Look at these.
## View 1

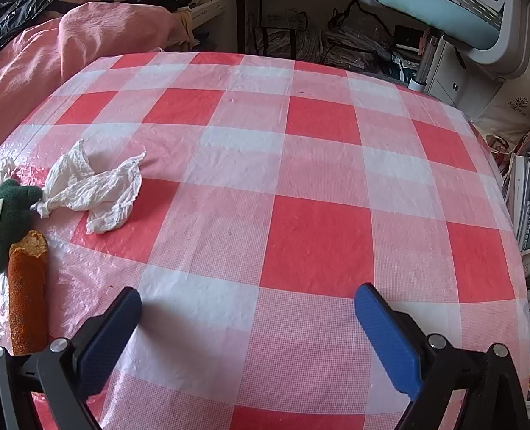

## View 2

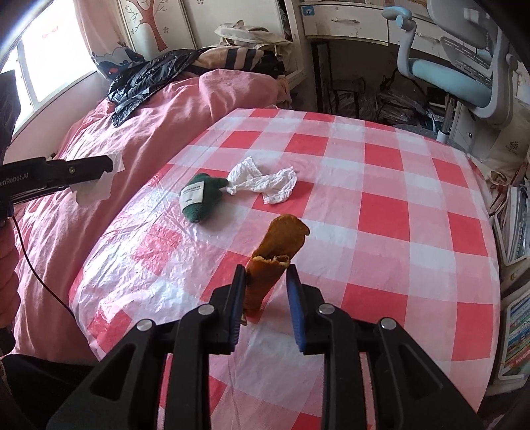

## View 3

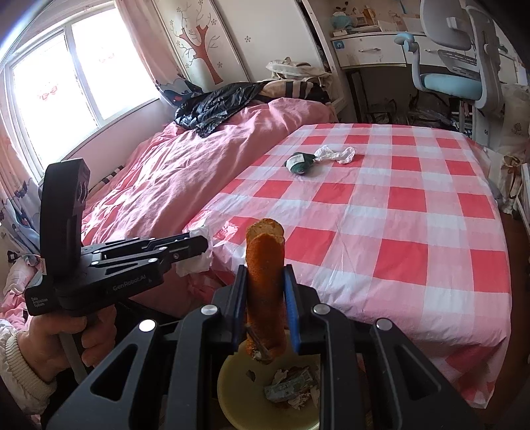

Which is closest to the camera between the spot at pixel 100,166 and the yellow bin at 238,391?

yellow bin at 238,391

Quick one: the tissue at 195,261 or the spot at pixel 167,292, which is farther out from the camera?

spot at pixel 167,292

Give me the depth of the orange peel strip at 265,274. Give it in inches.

4.2

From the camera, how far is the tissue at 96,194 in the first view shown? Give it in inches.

5.0

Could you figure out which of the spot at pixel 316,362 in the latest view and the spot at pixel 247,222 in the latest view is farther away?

spot at pixel 316,362 in the latest view

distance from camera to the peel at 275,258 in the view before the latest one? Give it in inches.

4.6

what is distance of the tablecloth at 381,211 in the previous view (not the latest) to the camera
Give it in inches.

7.2

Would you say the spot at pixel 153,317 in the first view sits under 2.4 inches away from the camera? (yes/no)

no

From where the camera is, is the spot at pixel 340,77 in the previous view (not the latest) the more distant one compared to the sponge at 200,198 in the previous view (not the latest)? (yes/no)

yes

